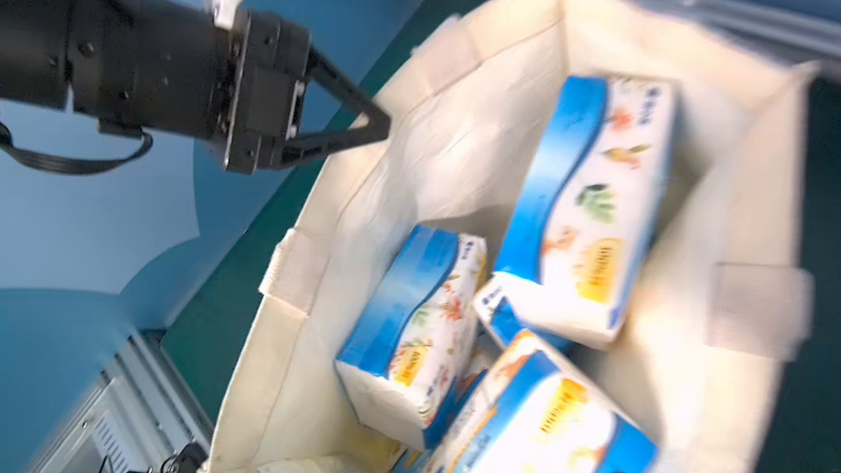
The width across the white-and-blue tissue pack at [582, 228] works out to 3.0 inches.
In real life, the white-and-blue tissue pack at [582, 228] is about 6.3 inches long.
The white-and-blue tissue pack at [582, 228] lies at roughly 10.1 inches from the camera.
